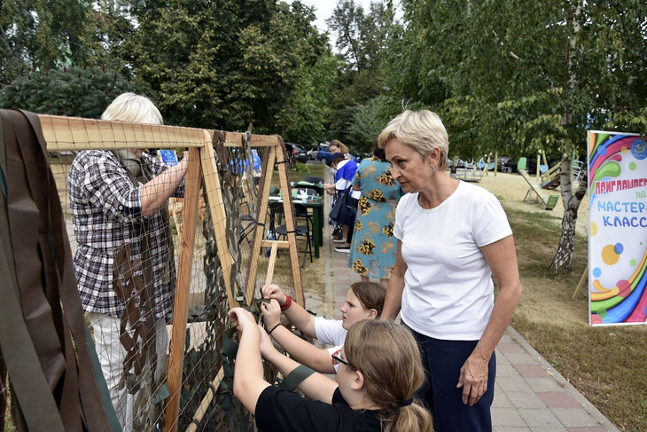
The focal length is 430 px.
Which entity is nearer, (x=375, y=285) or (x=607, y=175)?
(x=375, y=285)

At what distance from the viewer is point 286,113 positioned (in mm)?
18297

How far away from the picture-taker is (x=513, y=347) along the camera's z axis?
4.02 metres

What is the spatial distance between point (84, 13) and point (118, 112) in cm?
2514

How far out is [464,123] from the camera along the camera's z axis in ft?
22.4

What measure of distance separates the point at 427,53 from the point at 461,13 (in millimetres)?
1469

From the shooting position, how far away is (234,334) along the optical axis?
1.65 meters

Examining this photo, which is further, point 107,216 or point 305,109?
point 305,109

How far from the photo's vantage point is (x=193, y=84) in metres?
15.7

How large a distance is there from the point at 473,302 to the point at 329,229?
7.16 meters

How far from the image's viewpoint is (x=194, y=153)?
150 centimetres

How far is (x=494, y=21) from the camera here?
17.9 feet

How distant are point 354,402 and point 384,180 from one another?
2.84 m

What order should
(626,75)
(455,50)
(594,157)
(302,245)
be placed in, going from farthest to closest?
(302,245)
(455,50)
(626,75)
(594,157)

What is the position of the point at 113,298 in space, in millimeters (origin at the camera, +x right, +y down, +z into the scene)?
(-889, 350, 1806)

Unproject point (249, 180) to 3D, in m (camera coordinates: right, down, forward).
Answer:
(-0.33, -0.16, 1.91)

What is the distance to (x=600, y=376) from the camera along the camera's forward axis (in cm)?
344

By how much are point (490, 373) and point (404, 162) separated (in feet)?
3.15

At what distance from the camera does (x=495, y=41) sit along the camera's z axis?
5.52 metres

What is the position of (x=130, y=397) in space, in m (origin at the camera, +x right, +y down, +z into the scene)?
(-0.83, 0.79, 1.84)

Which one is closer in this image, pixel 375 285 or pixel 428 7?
pixel 375 285

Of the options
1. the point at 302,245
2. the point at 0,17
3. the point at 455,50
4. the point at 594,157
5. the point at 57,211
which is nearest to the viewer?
the point at 57,211

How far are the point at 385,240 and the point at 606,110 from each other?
138 inches
